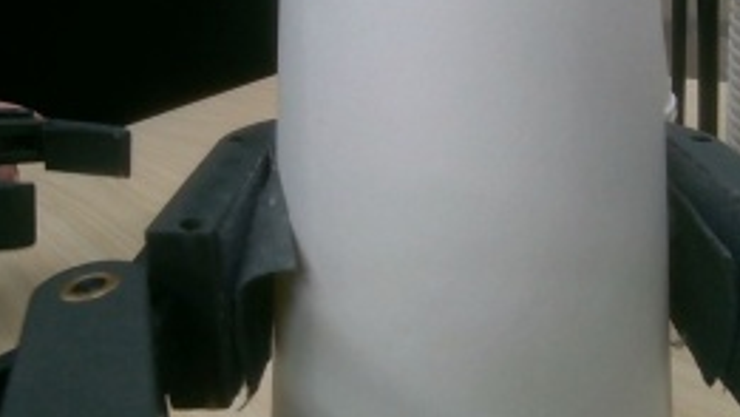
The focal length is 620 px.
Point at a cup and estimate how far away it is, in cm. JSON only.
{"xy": [474, 123], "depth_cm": 6.8}
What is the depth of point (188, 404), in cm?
7.0
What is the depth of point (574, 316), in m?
0.07
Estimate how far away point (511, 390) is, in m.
0.07
